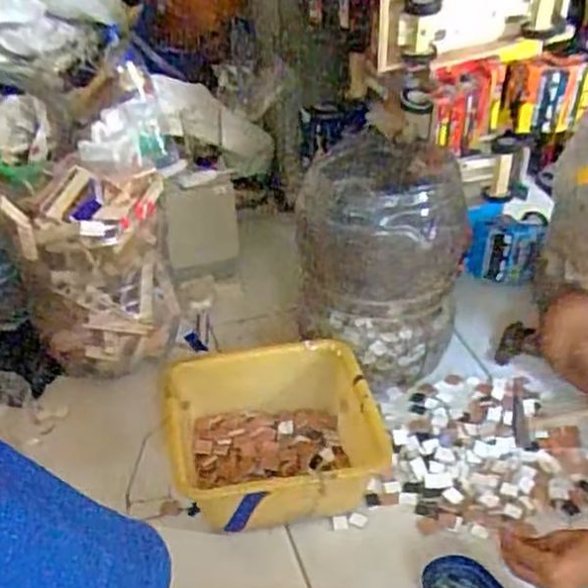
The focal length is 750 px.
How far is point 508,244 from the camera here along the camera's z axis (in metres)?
1.36

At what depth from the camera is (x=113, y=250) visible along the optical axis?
107.1 centimetres

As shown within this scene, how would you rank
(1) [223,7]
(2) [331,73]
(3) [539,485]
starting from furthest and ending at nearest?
(1) [223,7] > (2) [331,73] > (3) [539,485]

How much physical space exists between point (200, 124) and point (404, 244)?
486 mm

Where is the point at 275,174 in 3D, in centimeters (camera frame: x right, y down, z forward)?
(-3.7, -22.1, 151.5)

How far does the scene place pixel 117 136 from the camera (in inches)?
50.25

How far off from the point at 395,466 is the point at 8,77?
96.8 centimetres

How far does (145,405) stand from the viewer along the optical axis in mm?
1166

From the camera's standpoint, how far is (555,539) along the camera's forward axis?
2.633 feet

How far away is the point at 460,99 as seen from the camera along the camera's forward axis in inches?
44.25

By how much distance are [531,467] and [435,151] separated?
47.2cm

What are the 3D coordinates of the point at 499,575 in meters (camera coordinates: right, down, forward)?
(0.253, 0.346, 0.876)

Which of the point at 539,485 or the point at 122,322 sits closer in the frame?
the point at 539,485

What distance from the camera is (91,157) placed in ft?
3.96

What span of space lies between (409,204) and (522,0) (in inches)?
15.26

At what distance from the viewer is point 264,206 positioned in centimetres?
157.5

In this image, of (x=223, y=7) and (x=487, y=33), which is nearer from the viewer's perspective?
(x=487, y=33)

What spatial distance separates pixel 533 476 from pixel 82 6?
1.10 meters

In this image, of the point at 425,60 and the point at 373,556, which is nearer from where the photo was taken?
the point at 373,556

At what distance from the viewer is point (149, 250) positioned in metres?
1.12

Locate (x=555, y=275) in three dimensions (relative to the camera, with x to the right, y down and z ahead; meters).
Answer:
(0.407, -0.022, 1.198)

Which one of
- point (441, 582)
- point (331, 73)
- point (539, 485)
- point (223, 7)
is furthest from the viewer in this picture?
point (223, 7)

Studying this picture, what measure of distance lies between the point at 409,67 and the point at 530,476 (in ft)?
1.98
